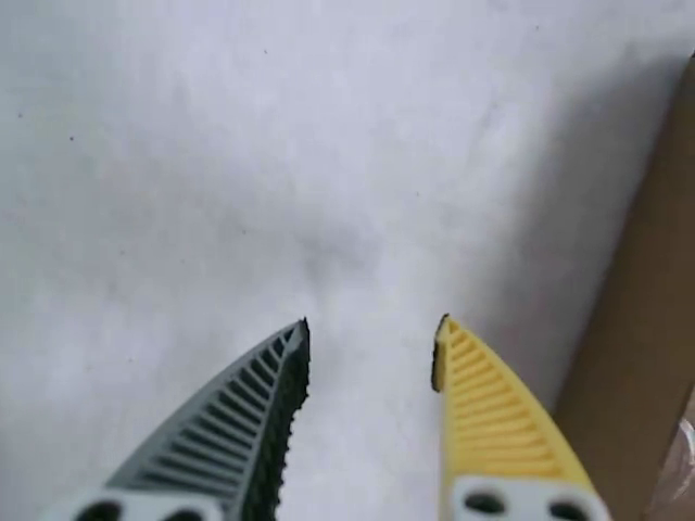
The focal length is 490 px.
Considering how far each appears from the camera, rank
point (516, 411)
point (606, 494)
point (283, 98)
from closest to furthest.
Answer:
point (516, 411), point (606, 494), point (283, 98)

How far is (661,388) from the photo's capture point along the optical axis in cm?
11.0

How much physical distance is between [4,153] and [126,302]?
2.25 inches

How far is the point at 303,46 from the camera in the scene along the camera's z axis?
0.146 m

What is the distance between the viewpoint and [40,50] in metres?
0.146

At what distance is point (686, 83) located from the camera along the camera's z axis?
0.140m

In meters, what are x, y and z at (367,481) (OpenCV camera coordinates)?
(0.006, 0.069, 0.155)

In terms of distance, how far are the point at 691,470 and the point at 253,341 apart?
0.146 metres

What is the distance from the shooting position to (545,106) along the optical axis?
0.486 feet

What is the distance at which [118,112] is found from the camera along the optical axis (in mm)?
147

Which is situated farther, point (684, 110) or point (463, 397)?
point (684, 110)

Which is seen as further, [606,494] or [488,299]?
[488,299]

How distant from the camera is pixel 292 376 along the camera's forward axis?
0.114 metres

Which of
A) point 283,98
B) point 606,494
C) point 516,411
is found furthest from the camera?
point 283,98

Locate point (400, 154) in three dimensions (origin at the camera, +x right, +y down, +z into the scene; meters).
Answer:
(0.016, -0.033, 0.149)

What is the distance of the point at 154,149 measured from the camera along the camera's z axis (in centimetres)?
14.8

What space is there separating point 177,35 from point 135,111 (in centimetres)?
2.6

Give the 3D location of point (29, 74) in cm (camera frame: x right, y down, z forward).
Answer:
(-9.5, -5.6, 14.6)

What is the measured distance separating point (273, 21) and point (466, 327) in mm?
109

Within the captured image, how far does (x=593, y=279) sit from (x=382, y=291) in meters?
0.065

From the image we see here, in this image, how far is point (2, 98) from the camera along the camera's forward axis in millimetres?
146

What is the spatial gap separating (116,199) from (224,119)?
0.132 feet

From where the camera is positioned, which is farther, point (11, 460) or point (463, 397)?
point (11, 460)
